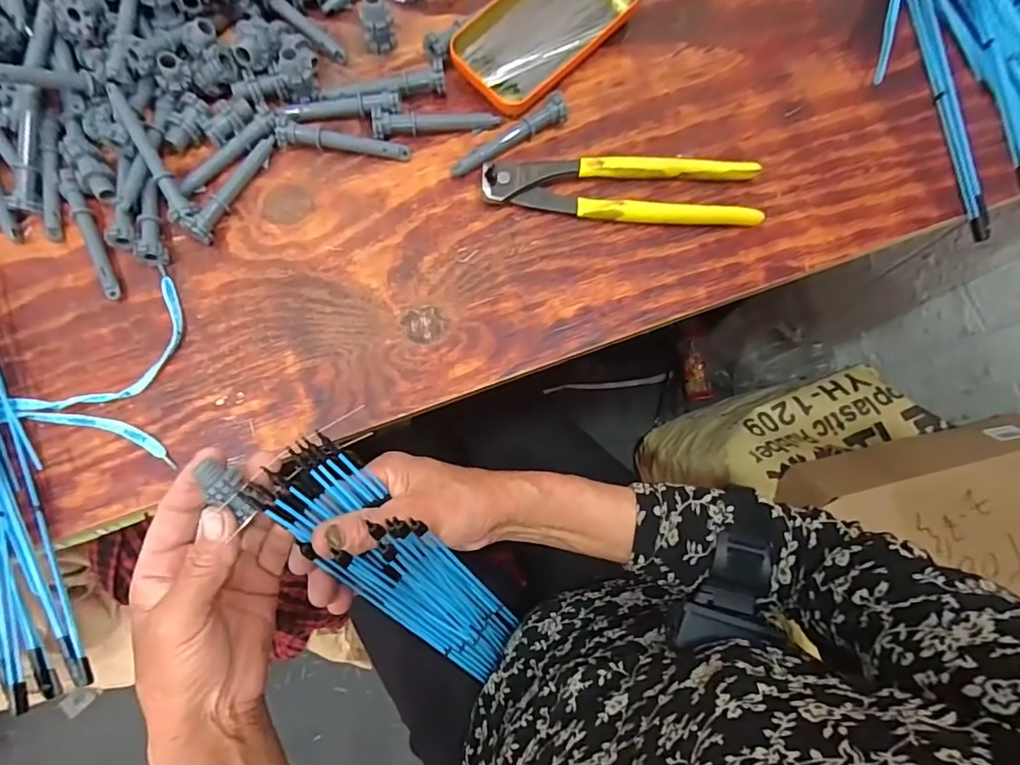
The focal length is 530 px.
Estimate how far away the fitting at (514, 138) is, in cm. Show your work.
Edges: (453, 177), (564, 98)
True size parallel to the image plane: about 10.0 cm
Size in the image = sqrt((564 - 453)^2 + (177 - 98)^2) = 136 px
Distance = focal length * true size / size in the image = 530 * 10.0 / 136 = 39.0 cm
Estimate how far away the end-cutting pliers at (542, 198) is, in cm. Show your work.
Edges: (485, 200), (761, 210)
True size parallel to the image plane: about 20.1 cm
Size in the image = sqrt((761 - 485)^2 + (210 - 200)^2) = 276 px
Distance = focal length * true size / size in the image = 530 * 20.1 / 276 = 38.6 cm
